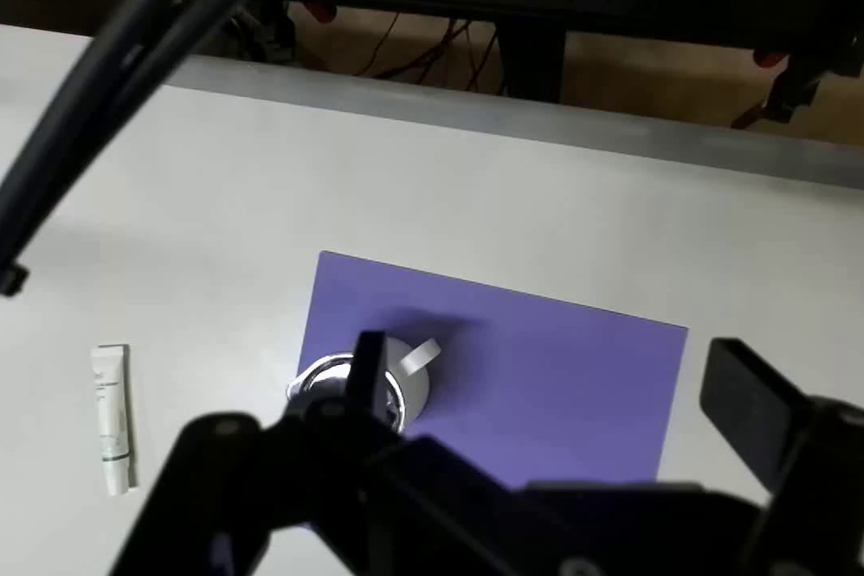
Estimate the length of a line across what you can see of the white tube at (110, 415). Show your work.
Physical size ≈ 14.2 cm
Edge pixels: (108, 345), (113, 494)
Apparent size = sqrt((113 - 108)^2 + (494 - 345)^2) = 149 px
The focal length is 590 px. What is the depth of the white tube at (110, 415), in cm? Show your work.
Distance from the camera = focal length * physical size / apparent size = 590 * 14.2 / 149 = 56.2 cm
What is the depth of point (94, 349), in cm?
57.7
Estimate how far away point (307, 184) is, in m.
0.538
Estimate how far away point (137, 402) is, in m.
0.578
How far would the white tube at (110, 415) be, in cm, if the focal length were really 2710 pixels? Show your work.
Distance from the camera = focal length * physical size / apparent size = 2710 * 14.2 / 149 = 258.3 cm
